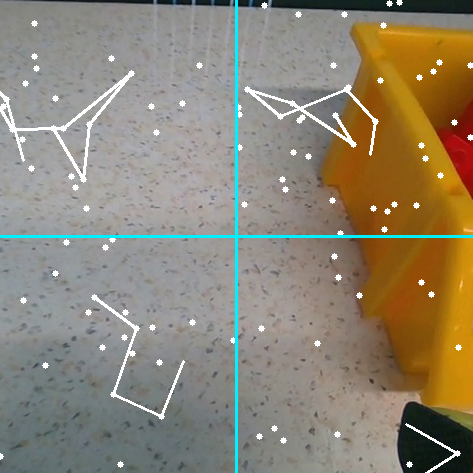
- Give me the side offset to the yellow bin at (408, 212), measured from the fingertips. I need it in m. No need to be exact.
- right 0.09 m
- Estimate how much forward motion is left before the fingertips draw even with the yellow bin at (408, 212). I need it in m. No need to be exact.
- 0.11 m
